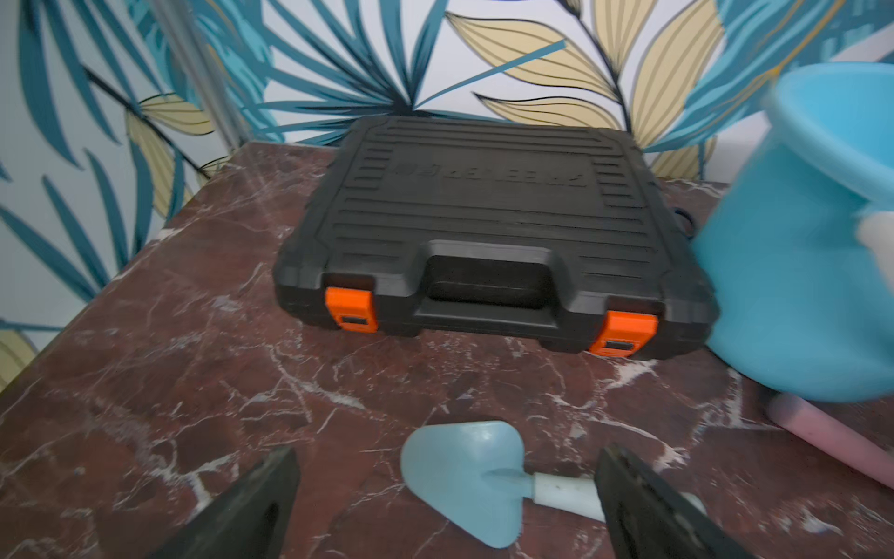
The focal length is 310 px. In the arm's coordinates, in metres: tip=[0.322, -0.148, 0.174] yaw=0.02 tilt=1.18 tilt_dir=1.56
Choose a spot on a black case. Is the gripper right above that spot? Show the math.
Black case: pixel (483, 217)
Spot straight below the gripper: (431, 519)
Offset right in the picture ≈ 0.042 m
Offset up in the picture ≈ 0.207 m
Picture right, in the arm's axes = (cos(yaw), sin(yaw)) = (cos(0.02), sin(0.02)) = (1.000, 0.020)
Picture up, in the arm's axes = (-sin(yaw), cos(yaw)) = (-0.020, 1.000)
Move = offset right * picture right + offset up * picture up = 0.042 * (1.000, 0.020) + 0.207 * (-0.020, 1.000) = (0.038, 0.208) m
Goal = tip + move = (0.322, -0.148) + (0.038, 0.208) = (0.360, 0.060) m
Length of the move = sqrt(0.038^2 + 0.208^2) = 0.211 m
Lined up (within 0.02 m)? 0.211 >= 0.02, so no
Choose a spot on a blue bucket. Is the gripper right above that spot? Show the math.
Blue bucket: pixel (783, 270)
Spot straight below the gripper: (431, 519)
Offset right in the picture ≈ 0.240 m
Offset up in the picture ≈ 0.121 m
Picture right, in the arm's axes = (cos(yaw), sin(yaw)) = (cos(0.02), sin(0.02)) = (1.000, 0.020)
Picture up, in the arm's axes = (-sin(yaw), cos(yaw)) = (-0.020, 1.000)
Move = offset right * picture right + offset up * picture up = 0.240 * (1.000, 0.020) + 0.121 * (-0.020, 1.000) = (0.238, 0.126) m
Goal = tip + move = (0.322, -0.148) + (0.238, 0.126) = (0.560, -0.022) m
Length of the move = sqrt(0.238^2 + 0.126^2) = 0.269 m
Lined up (within 0.02 m)? 0.269 >= 0.02, so no
